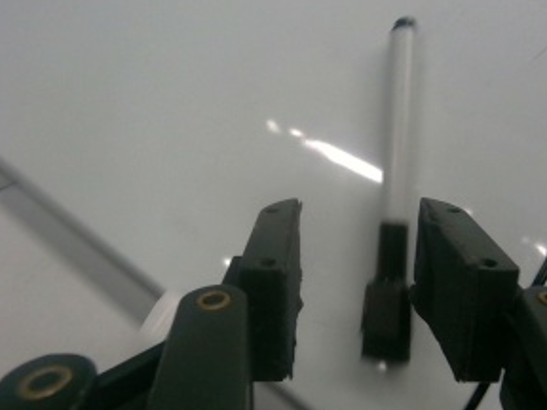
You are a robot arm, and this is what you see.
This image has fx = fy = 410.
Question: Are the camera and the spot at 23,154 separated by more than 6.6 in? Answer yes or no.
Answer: Yes

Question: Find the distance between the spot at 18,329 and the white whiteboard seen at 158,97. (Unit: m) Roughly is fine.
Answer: They're about 0.13 m apart.

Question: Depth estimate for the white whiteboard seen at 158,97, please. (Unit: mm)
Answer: Looks like 201 mm.

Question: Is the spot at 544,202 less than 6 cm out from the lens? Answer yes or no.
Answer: No

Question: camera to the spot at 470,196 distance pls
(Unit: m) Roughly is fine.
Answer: About 0.13 m.

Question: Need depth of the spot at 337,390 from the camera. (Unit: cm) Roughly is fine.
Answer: Close to 14 cm.

